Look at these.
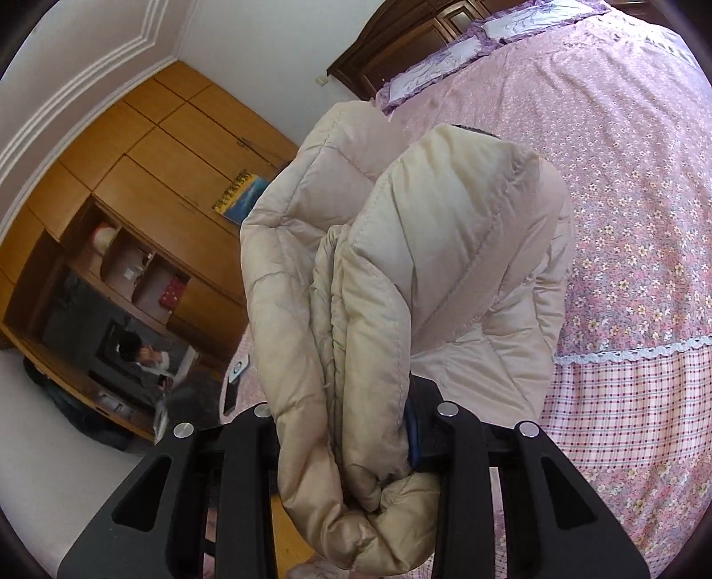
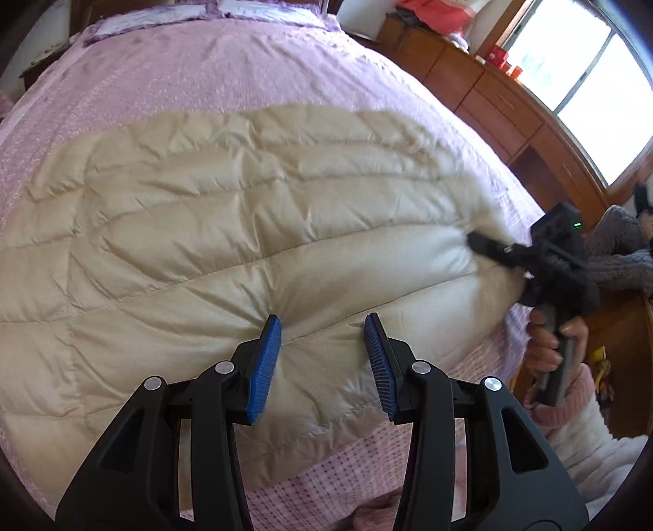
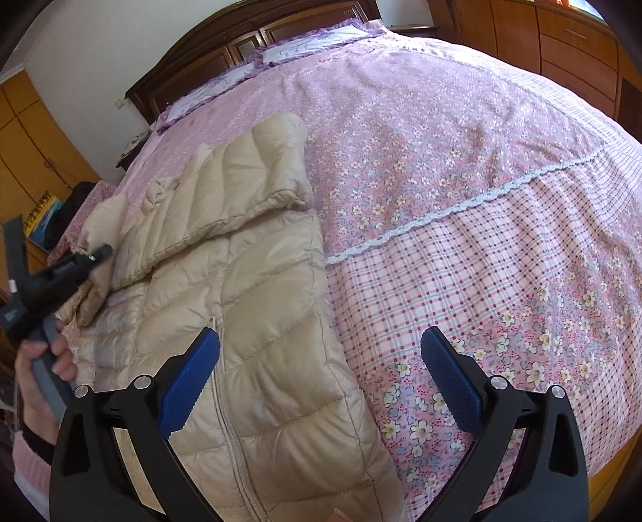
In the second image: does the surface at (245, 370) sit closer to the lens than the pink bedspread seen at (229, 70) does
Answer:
yes
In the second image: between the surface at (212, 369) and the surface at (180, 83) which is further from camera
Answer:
surface at (180, 83)
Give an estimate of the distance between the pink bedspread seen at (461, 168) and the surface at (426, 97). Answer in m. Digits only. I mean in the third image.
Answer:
0.20
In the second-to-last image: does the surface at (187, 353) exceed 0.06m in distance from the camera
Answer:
yes
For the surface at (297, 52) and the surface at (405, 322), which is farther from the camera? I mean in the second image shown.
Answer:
surface at (297, 52)
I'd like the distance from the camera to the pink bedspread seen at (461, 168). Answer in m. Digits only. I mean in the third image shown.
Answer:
0.19
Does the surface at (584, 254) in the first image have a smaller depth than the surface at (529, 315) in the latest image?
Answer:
no
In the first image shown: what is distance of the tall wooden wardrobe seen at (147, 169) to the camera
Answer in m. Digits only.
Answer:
1.53
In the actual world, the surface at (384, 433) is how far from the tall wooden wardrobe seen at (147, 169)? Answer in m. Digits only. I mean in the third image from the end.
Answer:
2.38
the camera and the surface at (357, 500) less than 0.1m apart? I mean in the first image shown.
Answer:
yes
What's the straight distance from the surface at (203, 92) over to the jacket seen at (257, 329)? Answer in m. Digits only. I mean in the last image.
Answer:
1.70
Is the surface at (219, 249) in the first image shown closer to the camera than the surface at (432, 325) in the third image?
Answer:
no
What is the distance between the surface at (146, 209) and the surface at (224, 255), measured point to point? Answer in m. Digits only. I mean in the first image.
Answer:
0.73
